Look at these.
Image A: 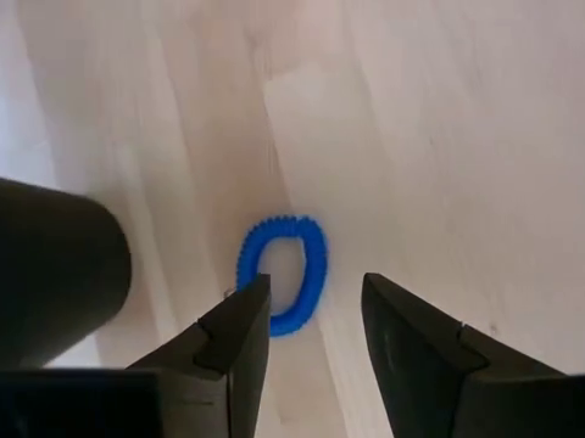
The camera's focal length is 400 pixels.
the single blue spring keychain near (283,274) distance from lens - 19.1 cm.
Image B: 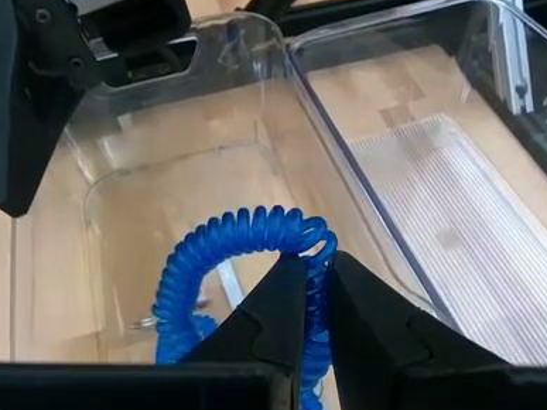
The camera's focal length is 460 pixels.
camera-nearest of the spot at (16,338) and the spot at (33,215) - The spot at (16,338).
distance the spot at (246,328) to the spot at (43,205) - 31.9 cm.
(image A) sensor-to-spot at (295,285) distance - 18.9 cm.
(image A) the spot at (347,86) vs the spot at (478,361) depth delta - 11.6 cm.
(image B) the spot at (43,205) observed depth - 33.8 cm.
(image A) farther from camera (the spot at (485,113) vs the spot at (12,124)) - The spot at (12,124).
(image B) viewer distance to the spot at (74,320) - 28.7 cm.
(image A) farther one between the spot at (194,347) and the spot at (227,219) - The spot at (227,219).
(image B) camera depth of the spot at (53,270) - 30.7 cm.
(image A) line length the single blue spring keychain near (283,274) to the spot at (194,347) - 12.9 cm.
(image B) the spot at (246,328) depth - 6.7 cm.
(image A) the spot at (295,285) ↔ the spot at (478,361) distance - 13.1 cm.
